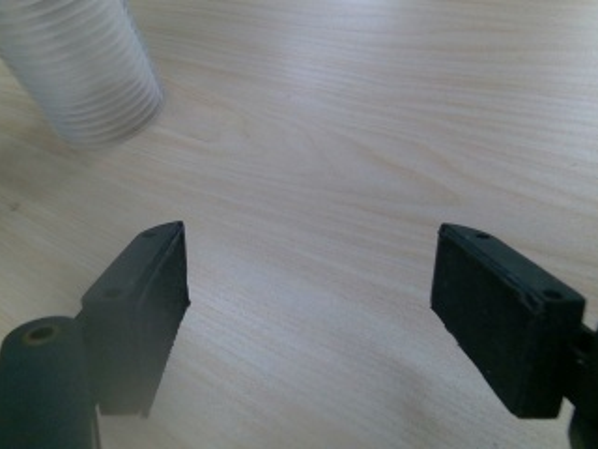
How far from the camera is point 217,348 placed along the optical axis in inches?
5.89

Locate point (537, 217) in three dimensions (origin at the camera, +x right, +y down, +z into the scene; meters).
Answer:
(0.095, -0.003, 0.167)

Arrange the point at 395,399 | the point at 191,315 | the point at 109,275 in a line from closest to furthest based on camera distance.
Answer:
1. the point at 109,275
2. the point at 395,399
3. the point at 191,315

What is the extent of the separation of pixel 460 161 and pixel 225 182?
111 mm

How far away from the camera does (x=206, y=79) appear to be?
255 millimetres

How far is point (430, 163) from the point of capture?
0.626ft

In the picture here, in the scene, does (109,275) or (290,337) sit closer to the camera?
(109,275)

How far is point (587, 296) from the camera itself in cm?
14.7

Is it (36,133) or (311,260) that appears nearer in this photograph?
(311,260)

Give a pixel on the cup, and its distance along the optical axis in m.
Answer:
(70,64), 0.187 m

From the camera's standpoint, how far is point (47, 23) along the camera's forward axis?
17.2 cm

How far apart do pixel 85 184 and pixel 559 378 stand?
21.8cm

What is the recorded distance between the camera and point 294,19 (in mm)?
286

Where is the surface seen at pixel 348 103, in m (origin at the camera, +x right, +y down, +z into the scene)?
(0.027, -0.066, 0.223)

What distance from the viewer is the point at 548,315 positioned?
0.07m

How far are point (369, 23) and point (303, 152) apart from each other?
12.3cm

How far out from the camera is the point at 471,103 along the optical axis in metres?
0.21

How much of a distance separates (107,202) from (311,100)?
123mm
